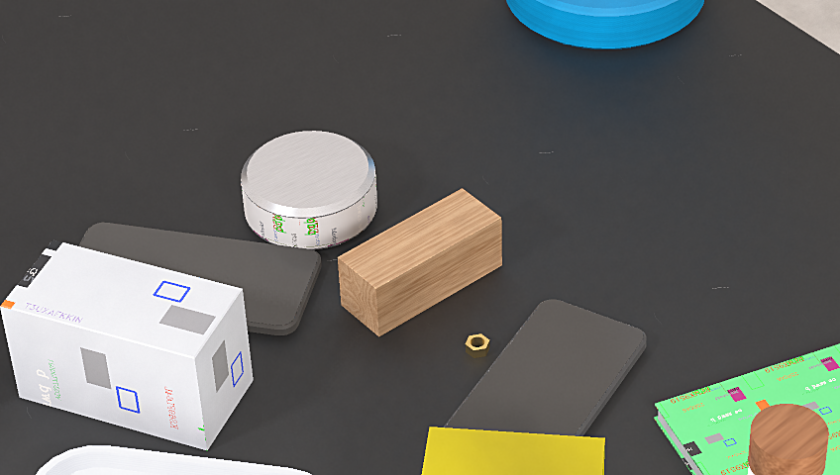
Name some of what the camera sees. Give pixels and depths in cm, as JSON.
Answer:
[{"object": "phone", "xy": [553, 373], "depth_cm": 131.2}, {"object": "box", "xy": [129, 343], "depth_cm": 125.1}]

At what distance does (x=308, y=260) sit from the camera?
4.573 feet

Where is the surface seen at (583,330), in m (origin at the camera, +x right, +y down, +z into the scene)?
(0.098, 0.055, 1.339)

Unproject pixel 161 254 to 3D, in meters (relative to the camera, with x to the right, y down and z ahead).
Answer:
(-0.161, 0.011, 1.403)

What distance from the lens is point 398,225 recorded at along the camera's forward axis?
136.8 centimetres

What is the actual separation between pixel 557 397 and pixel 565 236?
0.496 ft

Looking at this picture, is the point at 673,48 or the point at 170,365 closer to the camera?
the point at 170,365

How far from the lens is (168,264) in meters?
1.396

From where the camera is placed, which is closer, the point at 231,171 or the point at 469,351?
the point at 469,351

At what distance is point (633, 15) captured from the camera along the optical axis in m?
1.540

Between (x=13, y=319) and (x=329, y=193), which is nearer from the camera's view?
(x=13, y=319)

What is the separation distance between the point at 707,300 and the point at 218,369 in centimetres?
30.6

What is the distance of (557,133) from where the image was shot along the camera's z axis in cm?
149.4

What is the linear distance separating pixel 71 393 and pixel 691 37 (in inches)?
20.76

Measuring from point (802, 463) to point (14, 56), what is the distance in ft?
2.839

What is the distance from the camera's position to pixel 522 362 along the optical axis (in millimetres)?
1320

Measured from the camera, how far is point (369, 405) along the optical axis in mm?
1309

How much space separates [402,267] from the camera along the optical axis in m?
1.339
